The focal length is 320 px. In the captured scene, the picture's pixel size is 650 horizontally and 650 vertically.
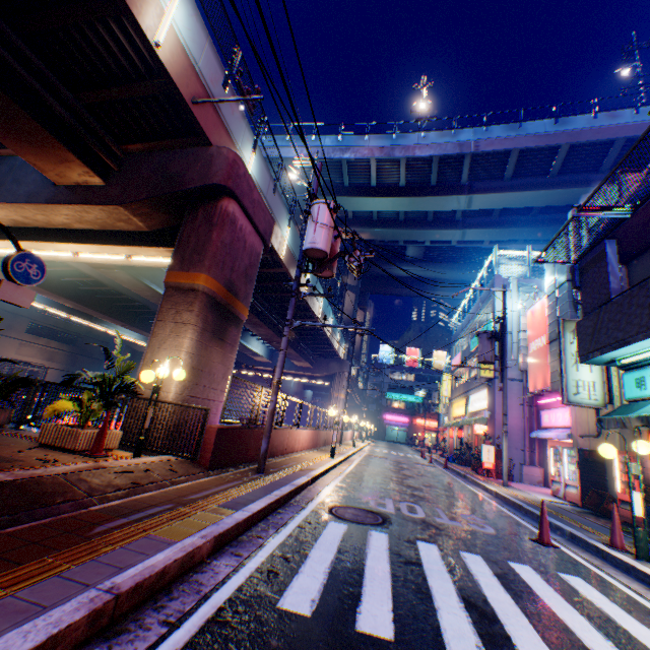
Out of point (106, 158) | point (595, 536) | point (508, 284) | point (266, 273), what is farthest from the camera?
point (508, 284)

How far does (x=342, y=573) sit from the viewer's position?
13.1 feet

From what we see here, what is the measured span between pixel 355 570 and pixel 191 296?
7962mm

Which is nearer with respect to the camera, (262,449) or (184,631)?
(184,631)

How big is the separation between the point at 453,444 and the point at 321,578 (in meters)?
31.9

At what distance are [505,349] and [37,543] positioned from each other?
17855 millimetres

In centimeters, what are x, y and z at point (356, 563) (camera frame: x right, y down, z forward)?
(43, 318, 434)

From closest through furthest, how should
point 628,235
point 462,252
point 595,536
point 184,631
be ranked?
point 184,631
point 595,536
point 628,235
point 462,252

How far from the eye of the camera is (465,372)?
94.7 ft

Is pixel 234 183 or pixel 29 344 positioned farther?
pixel 29 344

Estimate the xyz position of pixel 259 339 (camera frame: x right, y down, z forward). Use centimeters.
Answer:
(-736, 165, 3650)

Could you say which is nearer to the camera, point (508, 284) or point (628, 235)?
point (628, 235)

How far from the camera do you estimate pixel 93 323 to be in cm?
3522

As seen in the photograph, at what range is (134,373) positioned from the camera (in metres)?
46.9

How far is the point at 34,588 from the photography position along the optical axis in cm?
243

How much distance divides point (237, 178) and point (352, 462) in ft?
45.2

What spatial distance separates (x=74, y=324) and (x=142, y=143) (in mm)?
52000

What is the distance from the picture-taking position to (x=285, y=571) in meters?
3.80

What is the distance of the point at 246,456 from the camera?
370 inches

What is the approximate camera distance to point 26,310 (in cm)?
4303

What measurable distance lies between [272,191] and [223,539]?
46.7ft

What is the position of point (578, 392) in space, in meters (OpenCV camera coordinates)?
(9.51, 2.54, 12.20)

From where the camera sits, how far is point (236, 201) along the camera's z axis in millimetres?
10656
